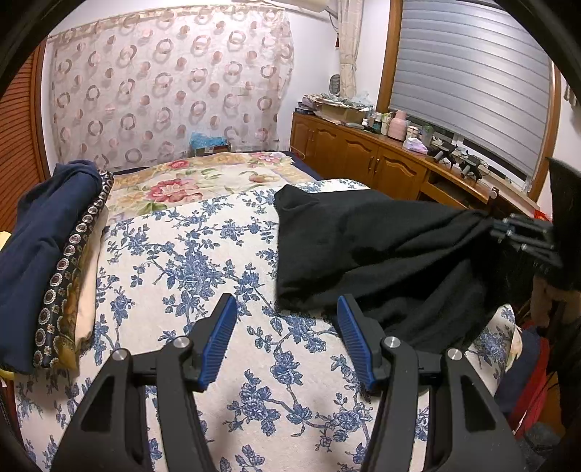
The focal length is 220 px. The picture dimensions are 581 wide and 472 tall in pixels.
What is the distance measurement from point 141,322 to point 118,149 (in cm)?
193.6

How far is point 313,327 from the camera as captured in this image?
0.194m

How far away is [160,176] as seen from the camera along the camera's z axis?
102.1cm

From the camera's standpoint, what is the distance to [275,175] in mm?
1148

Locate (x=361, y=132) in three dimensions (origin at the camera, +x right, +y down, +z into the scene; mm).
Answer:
(520, -781, 1411)

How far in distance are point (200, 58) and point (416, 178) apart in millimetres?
1851

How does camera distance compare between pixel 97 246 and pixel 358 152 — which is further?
pixel 358 152

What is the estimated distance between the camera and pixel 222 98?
158.1 centimetres

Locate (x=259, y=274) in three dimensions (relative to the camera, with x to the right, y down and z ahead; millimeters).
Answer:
(-32, 35, 238)

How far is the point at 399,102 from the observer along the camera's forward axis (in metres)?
1.436

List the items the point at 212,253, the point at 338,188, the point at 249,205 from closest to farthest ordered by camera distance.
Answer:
the point at 212,253, the point at 249,205, the point at 338,188

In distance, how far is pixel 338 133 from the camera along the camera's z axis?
5.104 feet

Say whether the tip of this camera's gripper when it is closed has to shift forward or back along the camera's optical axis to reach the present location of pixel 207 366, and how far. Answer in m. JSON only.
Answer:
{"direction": "back", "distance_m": 0.063}

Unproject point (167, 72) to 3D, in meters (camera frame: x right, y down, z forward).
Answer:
(-0.972, -1.351, 1.192)

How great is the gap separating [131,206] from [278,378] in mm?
955

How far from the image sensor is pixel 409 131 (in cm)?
129.5

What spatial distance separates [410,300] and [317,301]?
94 millimetres

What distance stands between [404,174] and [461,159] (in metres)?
0.419

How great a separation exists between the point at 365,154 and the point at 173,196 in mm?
1226

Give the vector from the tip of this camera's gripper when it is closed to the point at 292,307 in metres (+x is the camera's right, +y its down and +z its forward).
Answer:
(0.003, 0.029, 0.078)

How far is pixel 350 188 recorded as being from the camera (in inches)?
17.64

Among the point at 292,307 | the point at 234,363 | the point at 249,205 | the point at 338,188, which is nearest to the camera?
the point at 234,363

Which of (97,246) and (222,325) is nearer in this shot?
(222,325)

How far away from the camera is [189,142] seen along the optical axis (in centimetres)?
167.6

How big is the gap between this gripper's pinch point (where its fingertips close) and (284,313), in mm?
79

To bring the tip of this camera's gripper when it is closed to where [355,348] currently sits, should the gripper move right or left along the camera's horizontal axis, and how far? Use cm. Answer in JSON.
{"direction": "right", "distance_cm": 2.8}
